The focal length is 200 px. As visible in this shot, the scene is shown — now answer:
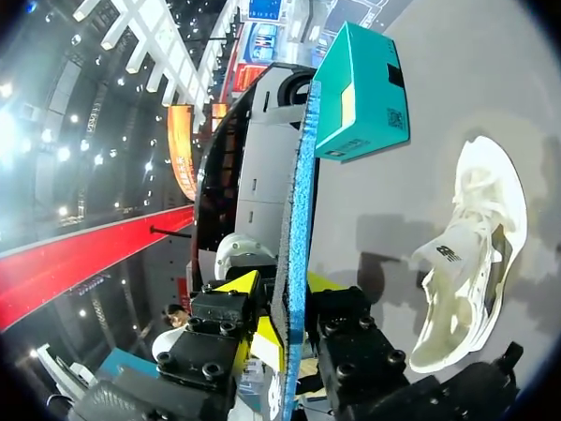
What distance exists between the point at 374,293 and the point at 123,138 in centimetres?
573.8

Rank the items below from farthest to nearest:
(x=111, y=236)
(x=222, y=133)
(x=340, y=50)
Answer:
(x=111, y=236), (x=222, y=133), (x=340, y=50)

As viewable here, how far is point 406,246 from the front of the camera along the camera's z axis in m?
0.336

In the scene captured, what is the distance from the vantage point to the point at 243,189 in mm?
2553

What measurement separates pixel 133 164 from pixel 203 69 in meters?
3.858

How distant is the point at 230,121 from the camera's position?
2.456 metres

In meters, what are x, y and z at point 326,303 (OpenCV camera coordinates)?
(0.020, 0.041, 0.080)

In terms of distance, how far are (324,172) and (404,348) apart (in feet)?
2.505

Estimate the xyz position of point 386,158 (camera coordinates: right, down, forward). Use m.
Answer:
(0.257, -0.122, 0.422)

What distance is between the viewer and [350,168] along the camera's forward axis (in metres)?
0.615

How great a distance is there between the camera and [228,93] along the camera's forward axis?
17.491ft

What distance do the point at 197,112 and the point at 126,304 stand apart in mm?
6387

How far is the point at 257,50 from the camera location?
16.173 feet

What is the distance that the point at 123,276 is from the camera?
419.2cm

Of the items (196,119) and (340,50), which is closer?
(340,50)

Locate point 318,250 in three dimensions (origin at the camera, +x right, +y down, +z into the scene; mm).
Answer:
(172, 182, 871)

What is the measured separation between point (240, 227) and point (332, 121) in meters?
2.131

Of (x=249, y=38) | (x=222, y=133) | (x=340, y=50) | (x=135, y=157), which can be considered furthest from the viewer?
(x=249, y=38)

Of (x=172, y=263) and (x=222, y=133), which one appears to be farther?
(x=172, y=263)

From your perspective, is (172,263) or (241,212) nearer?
(241,212)

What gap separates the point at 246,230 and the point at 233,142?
1193 millimetres

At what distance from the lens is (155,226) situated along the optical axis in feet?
17.407

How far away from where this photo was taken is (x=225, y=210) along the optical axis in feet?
8.559
